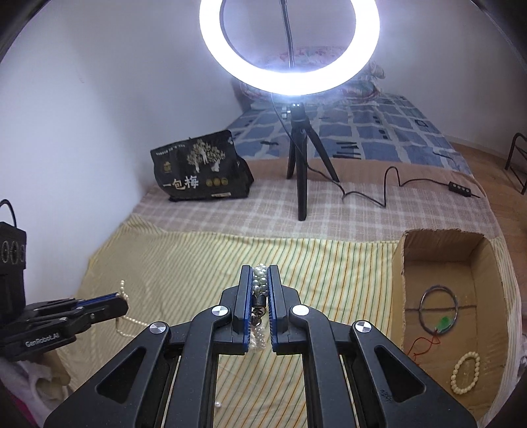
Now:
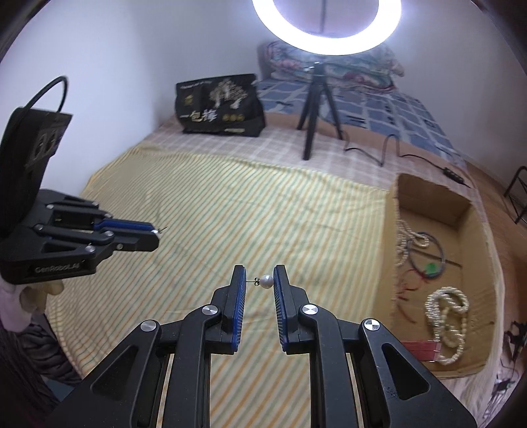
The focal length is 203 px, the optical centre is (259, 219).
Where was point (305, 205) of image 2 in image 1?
[307, 285]
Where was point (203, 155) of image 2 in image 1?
[193, 233]
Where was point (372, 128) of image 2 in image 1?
[366, 153]
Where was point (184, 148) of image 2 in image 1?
[174, 223]
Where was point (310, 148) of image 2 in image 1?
[304, 206]
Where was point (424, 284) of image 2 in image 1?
[435, 343]
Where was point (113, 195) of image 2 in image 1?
[115, 285]
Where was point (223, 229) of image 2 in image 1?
hidden
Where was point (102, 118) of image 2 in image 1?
[85, 200]
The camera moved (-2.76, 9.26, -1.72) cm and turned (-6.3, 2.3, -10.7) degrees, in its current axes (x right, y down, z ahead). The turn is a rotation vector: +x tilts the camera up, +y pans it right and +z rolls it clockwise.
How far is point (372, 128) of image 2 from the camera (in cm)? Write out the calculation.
In image 1: (366, 153)
Lens distortion: too large to triangulate
Depth by eye ≈ 50.1 cm
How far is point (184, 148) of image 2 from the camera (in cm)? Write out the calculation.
In image 1: (174, 223)
Lens distortion: too large to triangulate
Depth by eye ≈ 43.6 cm
